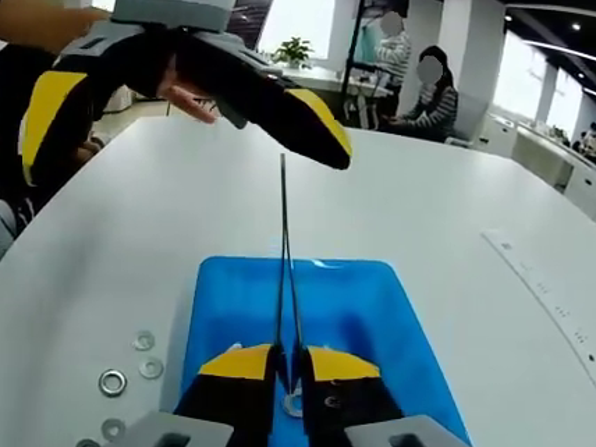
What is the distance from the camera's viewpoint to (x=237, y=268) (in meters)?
0.17

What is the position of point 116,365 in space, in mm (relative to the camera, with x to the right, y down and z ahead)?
(-114, 91, 144)

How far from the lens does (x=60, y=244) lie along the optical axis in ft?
0.71

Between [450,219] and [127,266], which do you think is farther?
[450,219]

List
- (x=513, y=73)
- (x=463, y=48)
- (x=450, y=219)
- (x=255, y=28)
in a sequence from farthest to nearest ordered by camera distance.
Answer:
(x=513, y=73)
(x=463, y=48)
(x=255, y=28)
(x=450, y=219)

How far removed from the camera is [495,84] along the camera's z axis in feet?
10.78

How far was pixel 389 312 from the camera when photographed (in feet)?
0.54

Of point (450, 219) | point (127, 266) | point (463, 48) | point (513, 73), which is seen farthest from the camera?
point (513, 73)

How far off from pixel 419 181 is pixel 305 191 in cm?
22.3

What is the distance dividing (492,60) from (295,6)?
2967 mm

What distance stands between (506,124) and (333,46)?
2.67 metres

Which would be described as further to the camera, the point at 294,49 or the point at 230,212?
the point at 294,49

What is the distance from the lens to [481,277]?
27.0cm

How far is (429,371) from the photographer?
12.2 centimetres

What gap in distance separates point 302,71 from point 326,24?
6.191 feet

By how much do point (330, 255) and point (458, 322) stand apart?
0.14m

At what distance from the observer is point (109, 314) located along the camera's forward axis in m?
0.17

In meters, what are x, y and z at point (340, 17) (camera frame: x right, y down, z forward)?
(0.643, -3.021, 3.515)

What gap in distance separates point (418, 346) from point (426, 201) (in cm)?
31.8

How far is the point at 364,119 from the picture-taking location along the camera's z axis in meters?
2.17

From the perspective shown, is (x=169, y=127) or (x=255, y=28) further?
(x=255, y=28)

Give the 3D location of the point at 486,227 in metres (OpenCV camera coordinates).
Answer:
(0.277, 0.008, 0.367)

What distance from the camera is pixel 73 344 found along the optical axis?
5.66 inches
